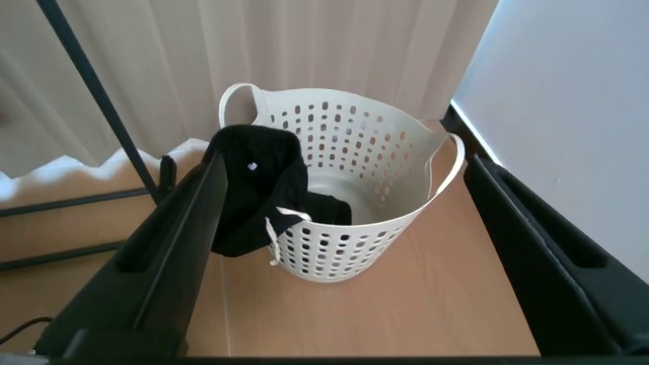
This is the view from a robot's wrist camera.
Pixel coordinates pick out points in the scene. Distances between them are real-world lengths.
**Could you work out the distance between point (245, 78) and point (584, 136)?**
83.8 cm

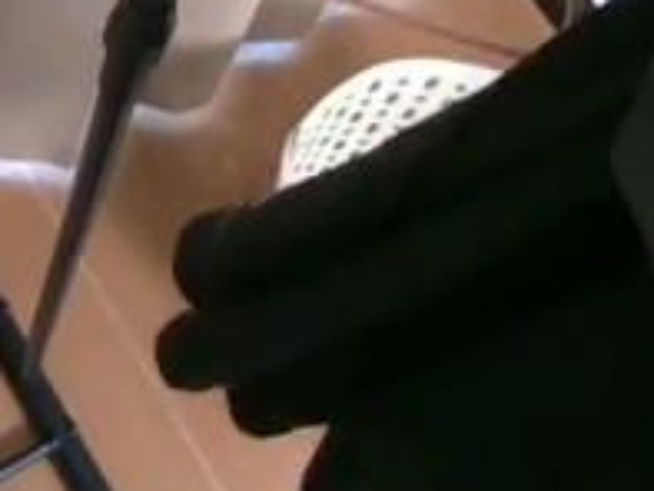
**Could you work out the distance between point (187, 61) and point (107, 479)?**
49.5 cm

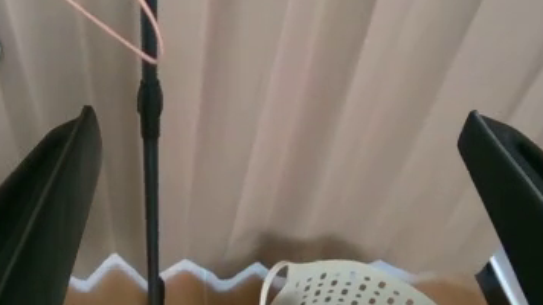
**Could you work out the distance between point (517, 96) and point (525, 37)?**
15.1 cm

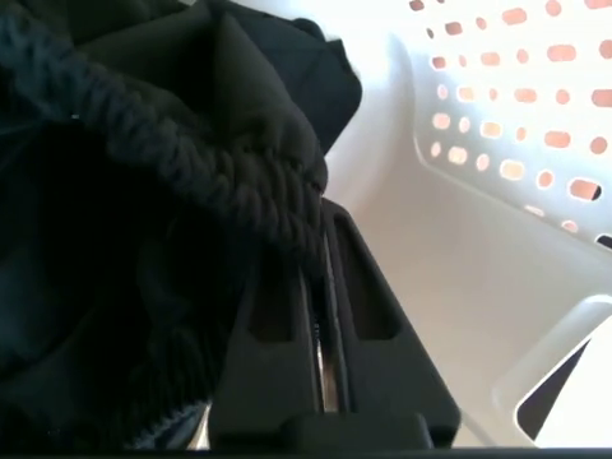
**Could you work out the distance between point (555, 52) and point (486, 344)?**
22.9 cm

